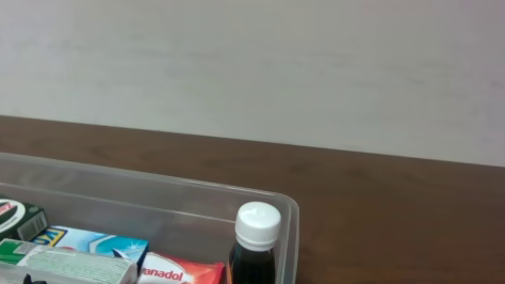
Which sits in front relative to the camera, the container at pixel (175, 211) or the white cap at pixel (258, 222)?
That would be the white cap.

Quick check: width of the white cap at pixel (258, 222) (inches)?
1.1 in wide.

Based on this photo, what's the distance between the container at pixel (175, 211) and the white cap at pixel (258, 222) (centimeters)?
Straight line: 12.1 cm.

